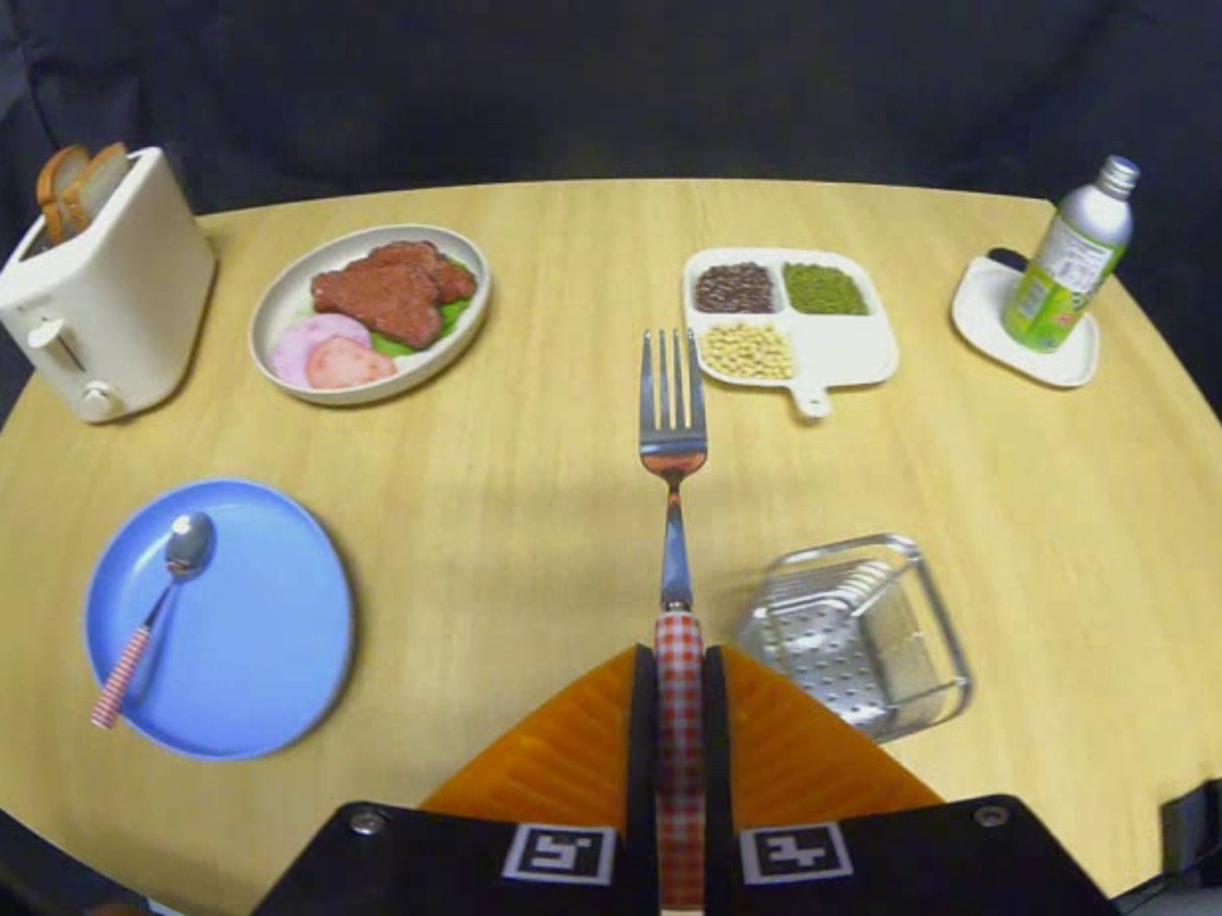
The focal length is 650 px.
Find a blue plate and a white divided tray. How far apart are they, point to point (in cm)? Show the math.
Blue plate: pixel (265, 640), depth ≈ 27.9 cm
White divided tray: pixel (853, 348), depth ≈ 44.6 cm
Gap across the image ≈ 39.8 cm
Depth gap = 44.6 − 27.9 = 16.7 cm
Total distance = √(gap across the image² + depth gap²) = √(39.8² + 16.7²) = 43.2 cm
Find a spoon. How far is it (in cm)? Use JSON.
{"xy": [155, 612], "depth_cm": 27.5}
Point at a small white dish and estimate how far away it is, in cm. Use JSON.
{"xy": [992, 316], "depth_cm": 48.8}
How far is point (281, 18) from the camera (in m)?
0.498
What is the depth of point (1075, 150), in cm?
66.6
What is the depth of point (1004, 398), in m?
0.431
